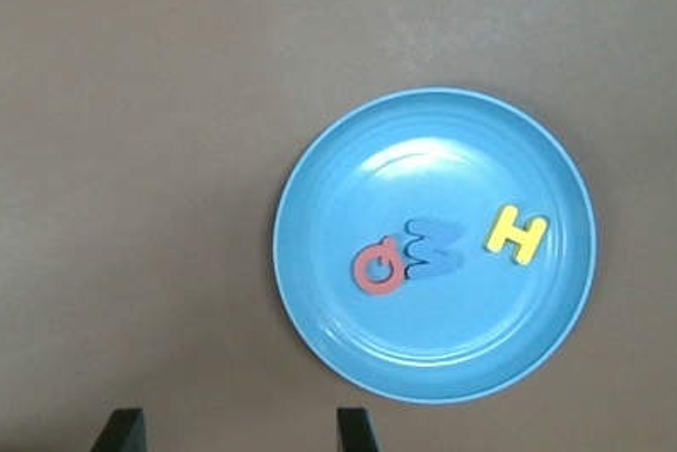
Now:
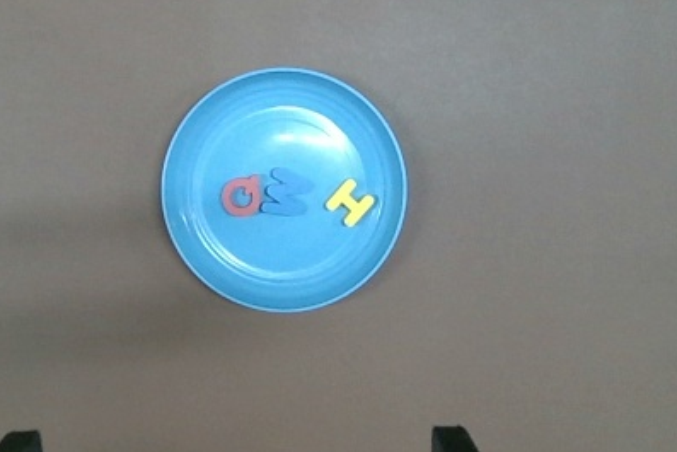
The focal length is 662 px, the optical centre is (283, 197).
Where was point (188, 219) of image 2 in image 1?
[322, 316]
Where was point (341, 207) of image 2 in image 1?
[508, 243]
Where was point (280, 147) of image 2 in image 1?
[407, 193]
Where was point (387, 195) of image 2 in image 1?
[561, 209]
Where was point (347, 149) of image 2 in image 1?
[490, 169]
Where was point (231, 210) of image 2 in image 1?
[370, 289]
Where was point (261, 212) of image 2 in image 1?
[409, 279]
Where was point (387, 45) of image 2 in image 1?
[500, 24]
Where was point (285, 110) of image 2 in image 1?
[400, 146]
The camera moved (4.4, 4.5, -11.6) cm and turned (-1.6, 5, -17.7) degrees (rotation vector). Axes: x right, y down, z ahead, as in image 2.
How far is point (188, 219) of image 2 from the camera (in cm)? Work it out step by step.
In image 1: (322, 316)
Lens distortion: small
With the camera's turn undone = (322, 316) rotated by (1.6, -5, 17.7) degrees = (230, 295)
Parallax in y = 295 - 219 = 76 px
Pixels from centre = 295 - 197 = 98 px
Depth = (focal length · move down - pixels from centre · move ahead) / parallax = (662 · 4.5 - 98 · (-11.6)) / 76 = (2979 - (-1136.8)) / 76 = 4115.8 / 76 = 54.2 cm
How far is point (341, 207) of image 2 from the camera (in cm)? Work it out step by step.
In image 1: (508, 243)
Lens distortion: small
With the camera's turn undone = (508, 243) rotated by (1.6, -5, 17.7) degrees = (425, 280)
Parallax in x = 425 - 341 = 84 px
Pixels from centre = 425 - 283 = 142 px
Depth = (focal length · move right - pixels from centre · move ahead) / parallax = (662 · 4.4 - 142 · (-11.6)) / 84 = (2912.8 - (-1647.2)) / 84 = 4560 / 84 = 54.3 cm
